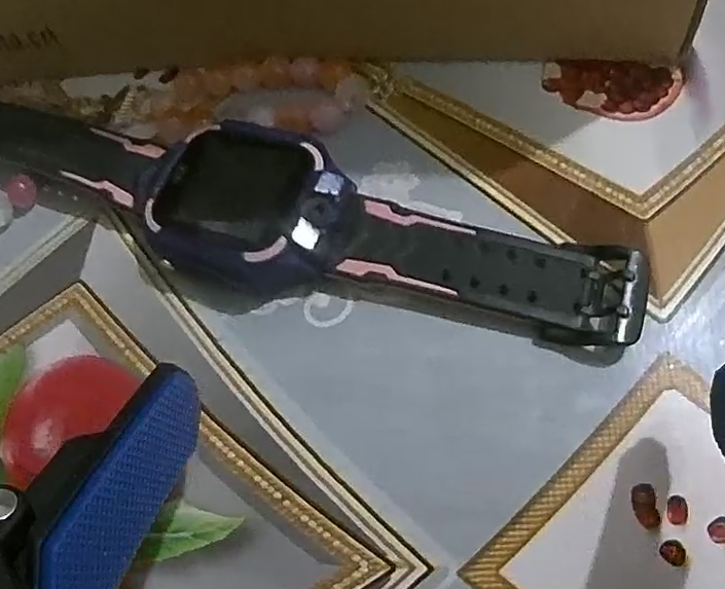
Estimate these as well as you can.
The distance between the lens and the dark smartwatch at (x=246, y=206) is 15 centimetres.
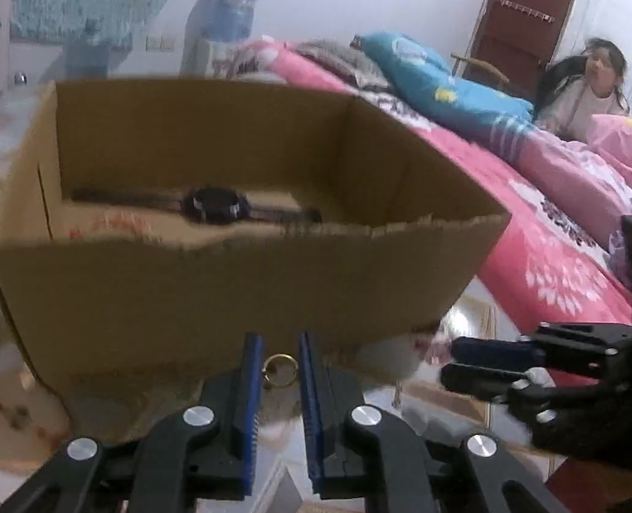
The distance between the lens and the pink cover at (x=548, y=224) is 49 centimetres.
